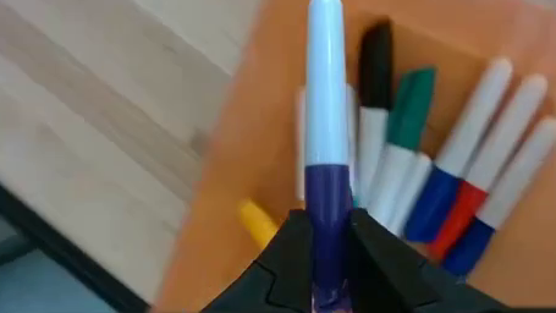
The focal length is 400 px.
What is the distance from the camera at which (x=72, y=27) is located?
21.3cm

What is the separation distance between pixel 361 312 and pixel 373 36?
4.84 inches

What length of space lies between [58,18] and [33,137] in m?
0.07

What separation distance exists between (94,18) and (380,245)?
7.63 inches

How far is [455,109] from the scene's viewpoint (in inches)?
6.80

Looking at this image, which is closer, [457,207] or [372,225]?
[372,225]

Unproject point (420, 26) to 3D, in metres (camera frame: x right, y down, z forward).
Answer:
(0.062, -0.056, 0.170)

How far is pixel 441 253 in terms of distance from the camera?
17.7 centimetres

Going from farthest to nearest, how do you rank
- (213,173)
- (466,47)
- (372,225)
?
(213,173) → (466,47) → (372,225)

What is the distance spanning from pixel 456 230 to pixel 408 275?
0.12 m

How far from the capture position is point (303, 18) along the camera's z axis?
182 millimetres

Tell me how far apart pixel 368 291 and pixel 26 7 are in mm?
232

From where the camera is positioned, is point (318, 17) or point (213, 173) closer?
point (318, 17)

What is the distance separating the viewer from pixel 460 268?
173 millimetres

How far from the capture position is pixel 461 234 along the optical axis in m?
0.17

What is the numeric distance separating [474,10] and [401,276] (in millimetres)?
140

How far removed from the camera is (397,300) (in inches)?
2.50

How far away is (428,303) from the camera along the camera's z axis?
59 millimetres

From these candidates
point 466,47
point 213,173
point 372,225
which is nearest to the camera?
point 372,225

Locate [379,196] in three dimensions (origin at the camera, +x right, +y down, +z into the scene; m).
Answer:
(0.045, 0.018, 0.174)

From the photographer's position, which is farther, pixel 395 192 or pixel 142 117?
pixel 142 117

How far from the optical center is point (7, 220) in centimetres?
25.2

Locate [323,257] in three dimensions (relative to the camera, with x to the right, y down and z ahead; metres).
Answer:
(0.011, 0.024, 0.095)
